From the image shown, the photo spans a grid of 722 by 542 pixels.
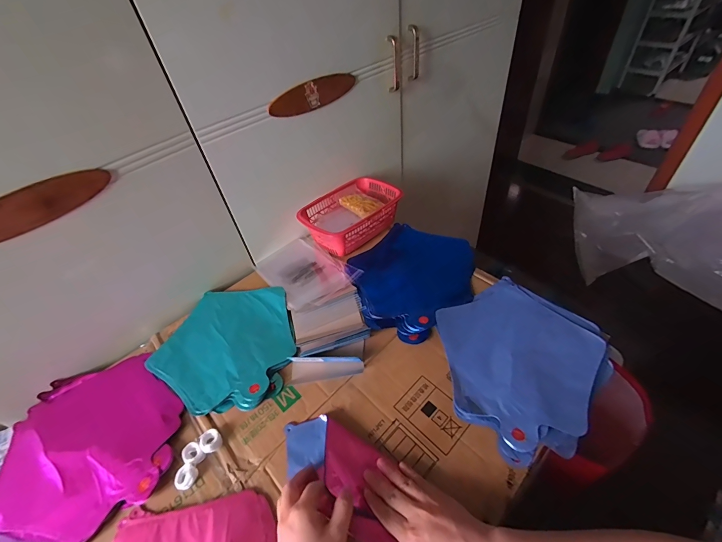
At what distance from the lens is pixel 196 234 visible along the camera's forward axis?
668 millimetres

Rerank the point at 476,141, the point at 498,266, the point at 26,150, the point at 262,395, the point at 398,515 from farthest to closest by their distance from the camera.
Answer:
the point at 476,141, the point at 498,266, the point at 26,150, the point at 262,395, the point at 398,515

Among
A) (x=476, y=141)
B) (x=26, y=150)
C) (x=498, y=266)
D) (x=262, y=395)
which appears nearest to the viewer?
(x=262, y=395)

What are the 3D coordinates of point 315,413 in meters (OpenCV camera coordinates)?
(-0.066, 0.205, 0.485)

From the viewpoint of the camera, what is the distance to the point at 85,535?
0.404m

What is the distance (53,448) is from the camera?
48.3 centimetres

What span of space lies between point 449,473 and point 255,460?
0.834ft

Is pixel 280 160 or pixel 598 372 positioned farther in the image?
pixel 280 160

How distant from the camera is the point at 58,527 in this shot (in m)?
0.414

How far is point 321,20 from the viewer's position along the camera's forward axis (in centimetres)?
60.6

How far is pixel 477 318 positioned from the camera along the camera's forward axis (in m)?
0.566

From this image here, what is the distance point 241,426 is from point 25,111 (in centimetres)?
62.5

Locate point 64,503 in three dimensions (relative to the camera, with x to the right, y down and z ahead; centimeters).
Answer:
(-38.0, 29.7, 43.0)

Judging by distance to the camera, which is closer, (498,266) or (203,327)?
(203,327)

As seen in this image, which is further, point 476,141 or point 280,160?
point 476,141

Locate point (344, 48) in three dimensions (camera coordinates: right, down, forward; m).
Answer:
(-0.032, -0.428, 0.647)

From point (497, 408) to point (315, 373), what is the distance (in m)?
0.267

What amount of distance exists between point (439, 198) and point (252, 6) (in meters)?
1.110

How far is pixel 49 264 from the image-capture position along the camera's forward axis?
1.689ft

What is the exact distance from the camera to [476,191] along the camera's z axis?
143.2 centimetres

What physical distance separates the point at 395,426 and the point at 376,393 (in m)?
0.053

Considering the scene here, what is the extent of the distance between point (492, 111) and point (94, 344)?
1350 millimetres

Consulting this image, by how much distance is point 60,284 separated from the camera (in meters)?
0.529
